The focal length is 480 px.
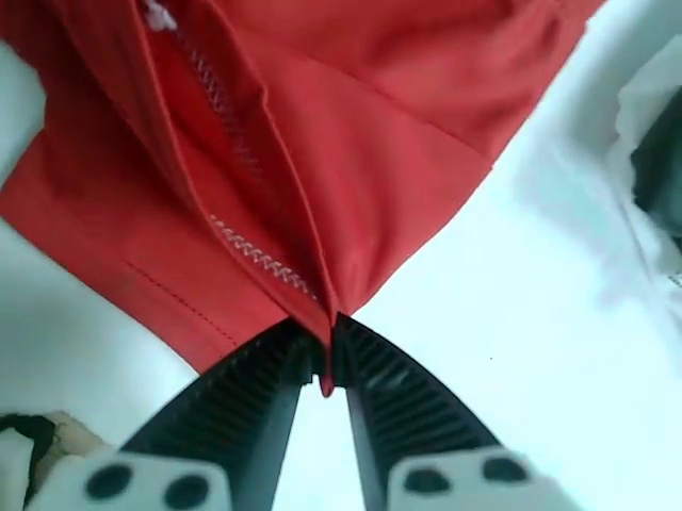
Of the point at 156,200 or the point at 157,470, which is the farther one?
the point at 156,200

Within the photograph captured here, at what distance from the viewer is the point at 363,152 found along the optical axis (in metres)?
0.17

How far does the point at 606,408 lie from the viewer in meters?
0.23

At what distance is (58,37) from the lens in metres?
0.14

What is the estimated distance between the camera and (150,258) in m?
0.16

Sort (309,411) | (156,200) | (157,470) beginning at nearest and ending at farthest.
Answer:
(157,470)
(156,200)
(309,411)

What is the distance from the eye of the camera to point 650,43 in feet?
0.66

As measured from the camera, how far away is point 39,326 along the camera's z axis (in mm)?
159

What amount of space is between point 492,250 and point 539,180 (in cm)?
3.5

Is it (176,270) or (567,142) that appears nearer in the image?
(176,270)

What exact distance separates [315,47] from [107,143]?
7.5 cm

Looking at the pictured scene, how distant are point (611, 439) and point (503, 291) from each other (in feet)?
0.32

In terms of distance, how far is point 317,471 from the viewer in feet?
0.63

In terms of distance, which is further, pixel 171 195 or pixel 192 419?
pixel 171 195

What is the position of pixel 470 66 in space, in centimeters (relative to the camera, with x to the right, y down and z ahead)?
(4.3, -6.9, 17.6)

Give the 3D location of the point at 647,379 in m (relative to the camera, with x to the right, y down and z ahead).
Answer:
(0.140, 0.059, 0.229)

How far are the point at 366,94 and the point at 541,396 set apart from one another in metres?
0.15

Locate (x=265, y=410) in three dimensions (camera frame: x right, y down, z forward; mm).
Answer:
(-17, 31, 95)

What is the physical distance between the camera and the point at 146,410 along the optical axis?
0.566 feet

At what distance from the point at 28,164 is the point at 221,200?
0.194 ft

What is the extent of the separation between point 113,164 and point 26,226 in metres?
0.03

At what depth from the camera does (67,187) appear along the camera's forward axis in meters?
0.15

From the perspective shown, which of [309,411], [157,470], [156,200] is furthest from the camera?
[309,411]
